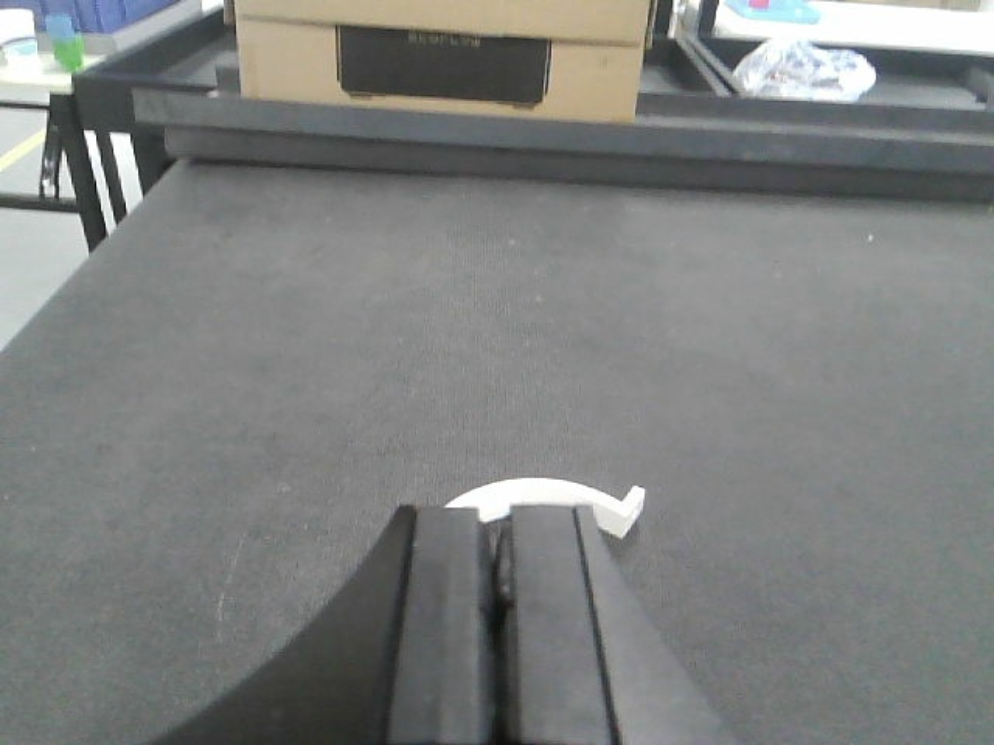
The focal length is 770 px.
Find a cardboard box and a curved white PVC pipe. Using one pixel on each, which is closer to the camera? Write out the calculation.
Cardboard box: pixel (505, 58), depth ≈ 89.1 cm
Curved white PVC pipe: pixel (615, 516), depth ≈ 46.2 cm
Depths: 46.2 < 89.1
Answer: curved white PVC pipe
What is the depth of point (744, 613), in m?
0.428
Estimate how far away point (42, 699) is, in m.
0.370
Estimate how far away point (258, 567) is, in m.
0.441
